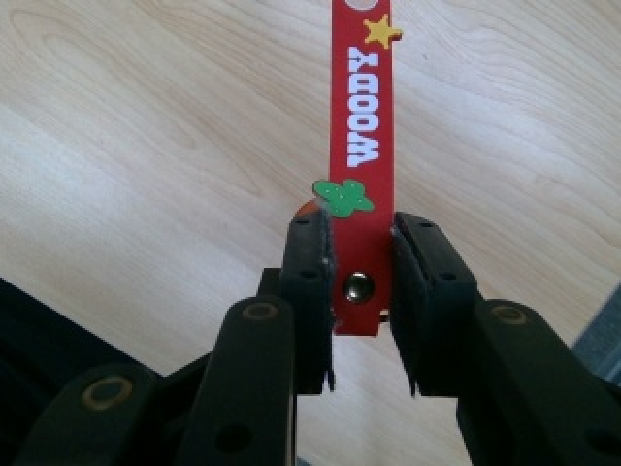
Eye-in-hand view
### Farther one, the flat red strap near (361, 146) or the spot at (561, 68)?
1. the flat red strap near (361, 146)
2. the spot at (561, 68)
2

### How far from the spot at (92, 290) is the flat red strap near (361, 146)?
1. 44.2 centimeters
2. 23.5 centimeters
2

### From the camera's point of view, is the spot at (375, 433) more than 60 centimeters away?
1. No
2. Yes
1

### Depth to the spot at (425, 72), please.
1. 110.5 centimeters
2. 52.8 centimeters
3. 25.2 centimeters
3

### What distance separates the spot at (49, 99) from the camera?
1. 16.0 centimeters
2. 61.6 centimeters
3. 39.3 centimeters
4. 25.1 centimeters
4

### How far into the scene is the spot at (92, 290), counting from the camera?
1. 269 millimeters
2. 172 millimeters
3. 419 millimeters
1

